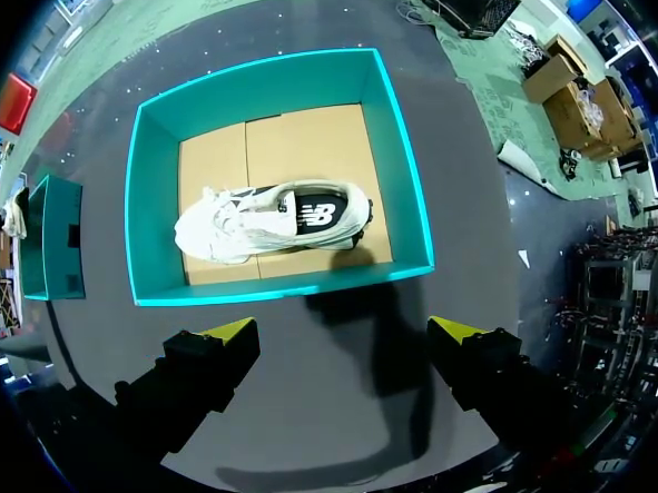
1. closest to cam between point [390, 234] and point [528, 249]?
Point [390, 234].
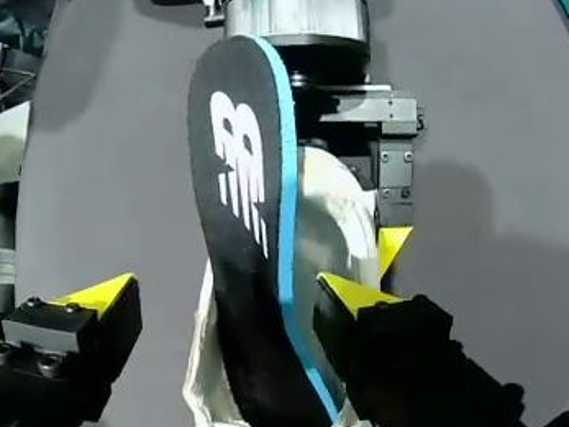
2. closest to cam between point [86, 20] and point [127, 408]?
Point [127, 408].
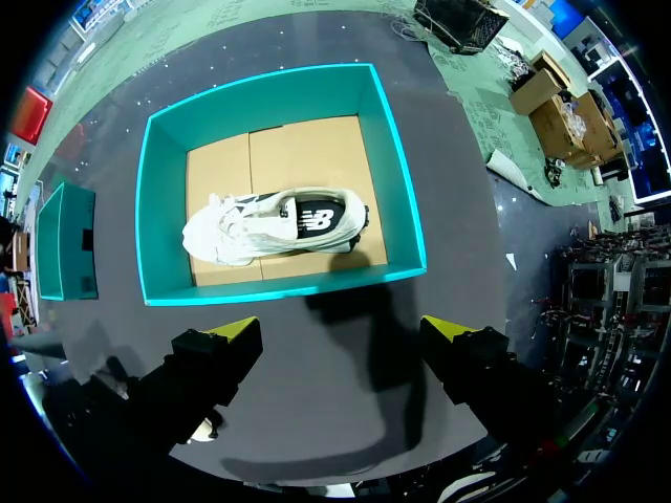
3. closest to cam between point [285, 288] and point [226, 168]?
Point [285, 288].
